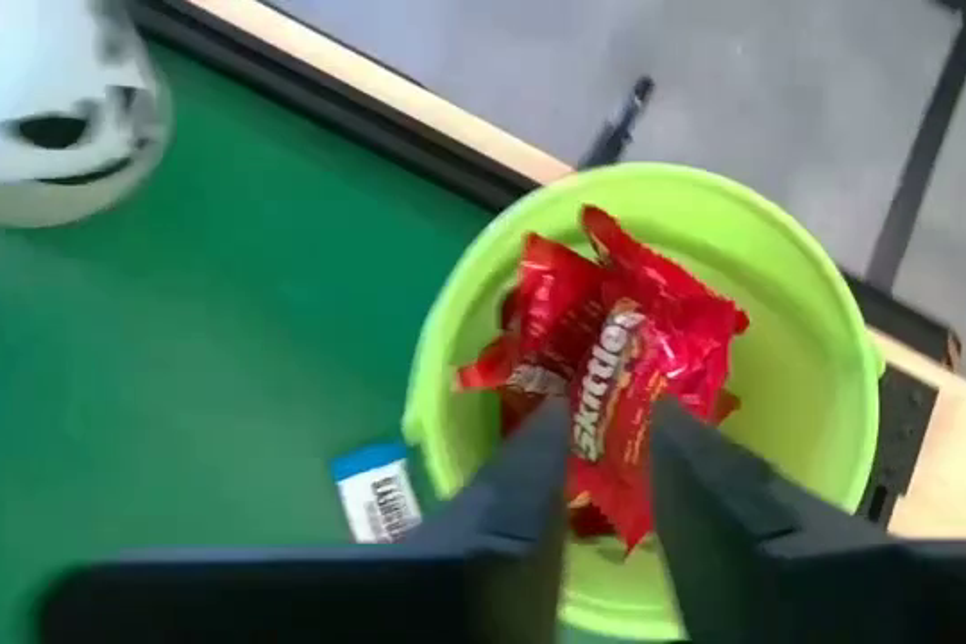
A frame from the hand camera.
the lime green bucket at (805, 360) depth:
22.8 cm
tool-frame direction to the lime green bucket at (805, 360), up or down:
Down
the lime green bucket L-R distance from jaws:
Right: 8.6 cm
